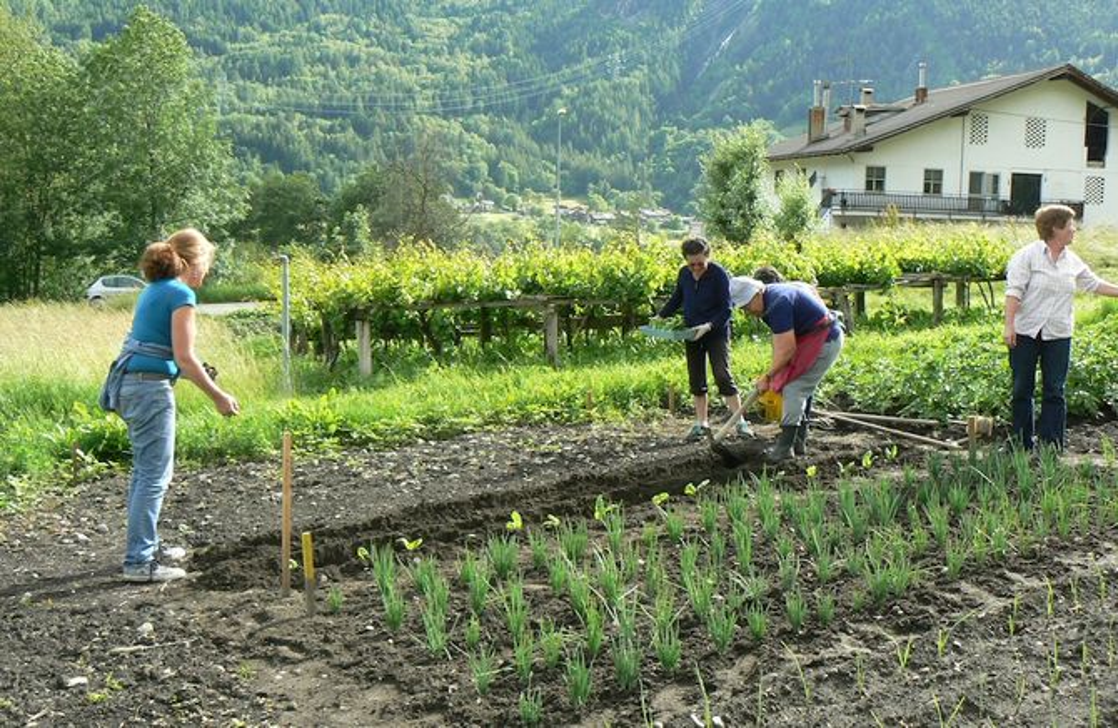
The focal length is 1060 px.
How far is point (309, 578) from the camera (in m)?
4.555
